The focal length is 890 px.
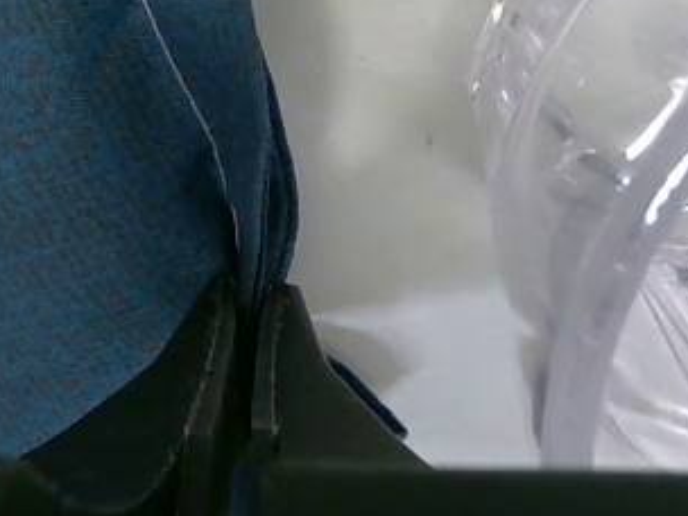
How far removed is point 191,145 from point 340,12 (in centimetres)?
3.2

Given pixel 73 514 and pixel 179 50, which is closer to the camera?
pixel 73 514

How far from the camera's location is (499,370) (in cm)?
16.0

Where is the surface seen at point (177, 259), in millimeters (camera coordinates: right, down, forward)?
(-28, 0, 148)

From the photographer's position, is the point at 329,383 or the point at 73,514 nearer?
the point at 73,514

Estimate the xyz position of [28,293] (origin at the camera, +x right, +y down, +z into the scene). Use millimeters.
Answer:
(-55, 6, 152)

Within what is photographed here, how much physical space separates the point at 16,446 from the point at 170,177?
0.210ft

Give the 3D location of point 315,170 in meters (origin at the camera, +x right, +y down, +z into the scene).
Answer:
(-0.005, -0.014, 0.141)

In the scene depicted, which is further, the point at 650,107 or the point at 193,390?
the point at 650,107

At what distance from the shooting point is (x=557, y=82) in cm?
13.8

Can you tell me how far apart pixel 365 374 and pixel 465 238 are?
0.031m

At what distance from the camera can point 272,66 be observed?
0.438 ft

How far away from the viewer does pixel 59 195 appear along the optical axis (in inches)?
5.65

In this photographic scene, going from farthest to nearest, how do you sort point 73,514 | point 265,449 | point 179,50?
point 179,50 → point 265,449 → point 73,514

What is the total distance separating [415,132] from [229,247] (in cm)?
3.6

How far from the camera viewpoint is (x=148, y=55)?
0.439 ft

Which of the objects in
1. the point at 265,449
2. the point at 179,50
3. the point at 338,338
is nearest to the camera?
the point at 265,449

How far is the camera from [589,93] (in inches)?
5.48

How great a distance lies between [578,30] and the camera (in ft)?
0.440

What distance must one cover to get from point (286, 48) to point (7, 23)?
43 millimetres

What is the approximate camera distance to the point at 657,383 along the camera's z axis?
0.549 ft

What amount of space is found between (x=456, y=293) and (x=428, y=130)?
29 mm

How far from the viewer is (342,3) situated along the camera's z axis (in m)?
0.129
